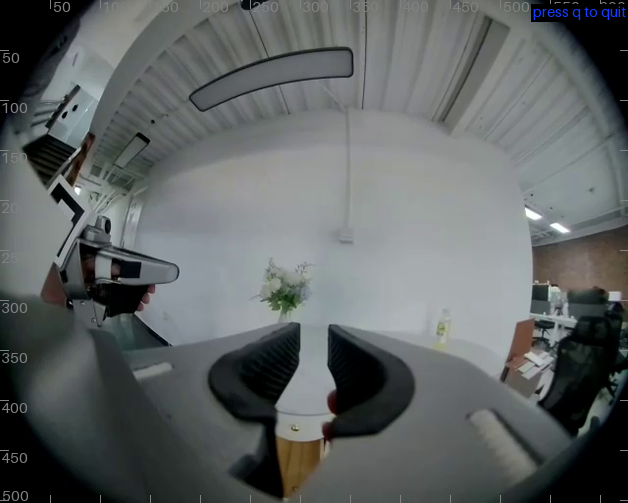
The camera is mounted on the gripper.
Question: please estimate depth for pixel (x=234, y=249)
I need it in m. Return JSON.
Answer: {"estimate_m": 1.054}

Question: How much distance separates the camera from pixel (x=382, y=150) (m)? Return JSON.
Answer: {"estimate_m": 0.954}

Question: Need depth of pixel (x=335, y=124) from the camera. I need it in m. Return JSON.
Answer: {"estimate_m": 1.055}

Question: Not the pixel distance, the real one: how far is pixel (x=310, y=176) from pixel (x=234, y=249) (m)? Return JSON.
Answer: {"estimate_m": 0.792}

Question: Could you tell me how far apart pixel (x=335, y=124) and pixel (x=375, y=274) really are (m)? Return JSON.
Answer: {"estimate_m": 1.280}

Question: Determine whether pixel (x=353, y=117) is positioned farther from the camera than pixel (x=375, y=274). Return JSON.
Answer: {"estimate": true}

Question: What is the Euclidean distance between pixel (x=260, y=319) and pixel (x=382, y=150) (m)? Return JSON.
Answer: {"estimate_m": 1.539}

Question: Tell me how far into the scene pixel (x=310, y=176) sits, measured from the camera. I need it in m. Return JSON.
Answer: {"estimate_m": 1.017}

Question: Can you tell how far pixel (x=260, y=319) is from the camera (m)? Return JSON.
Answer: {"estimate_m": 0.951}

